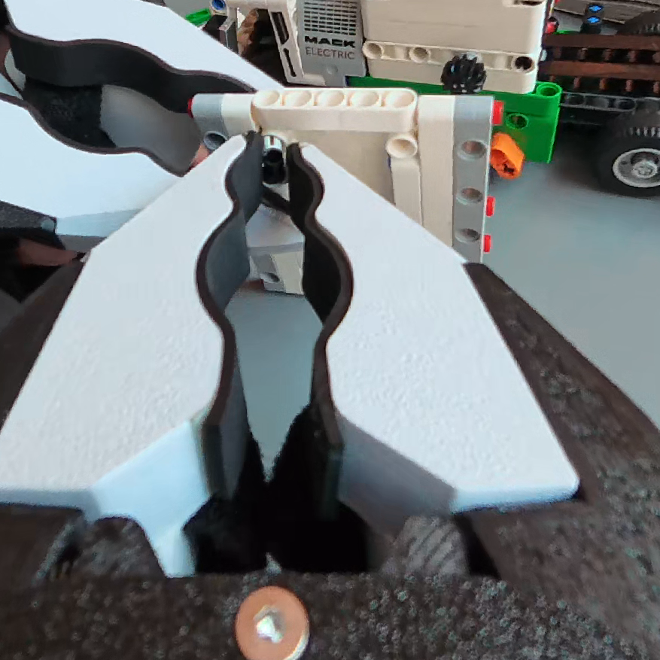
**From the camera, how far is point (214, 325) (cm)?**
8.4

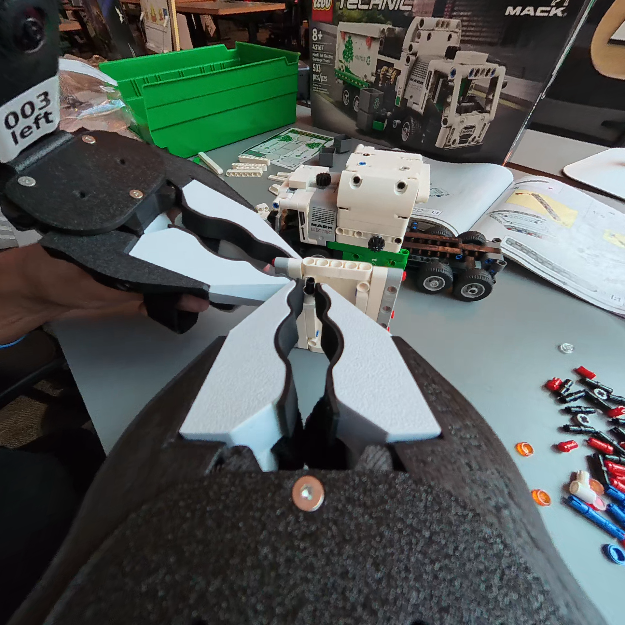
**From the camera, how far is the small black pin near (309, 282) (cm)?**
14.0

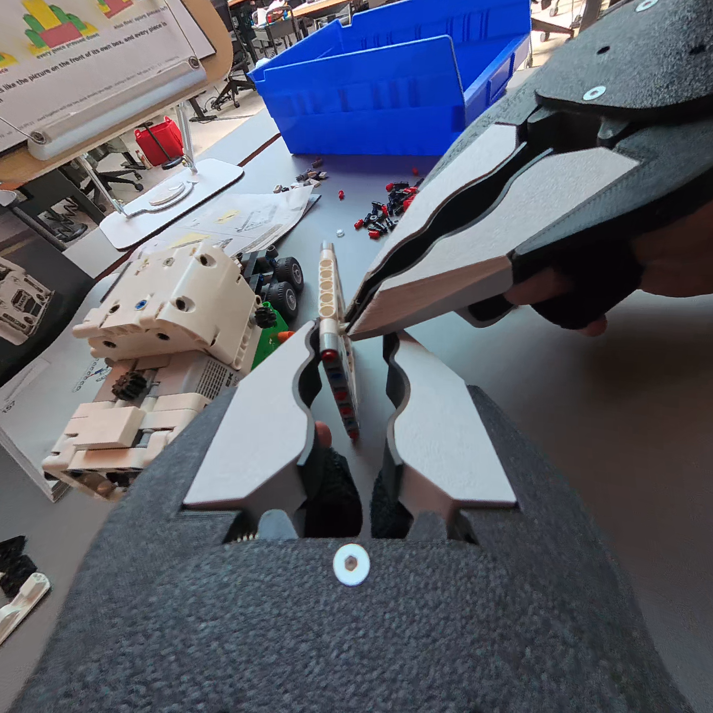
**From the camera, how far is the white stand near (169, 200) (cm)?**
46.8

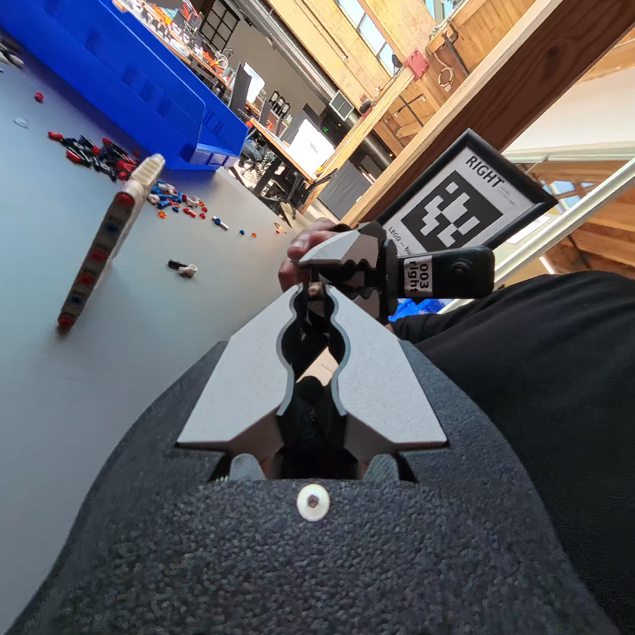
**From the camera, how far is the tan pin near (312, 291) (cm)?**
14.0

